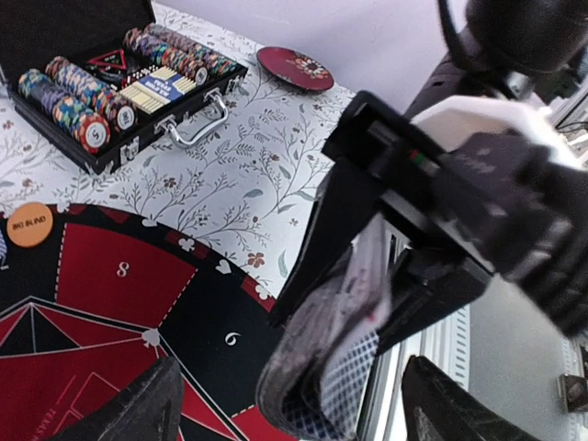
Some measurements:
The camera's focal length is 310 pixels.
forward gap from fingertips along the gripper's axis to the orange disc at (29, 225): 13 cm
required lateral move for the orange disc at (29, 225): Left
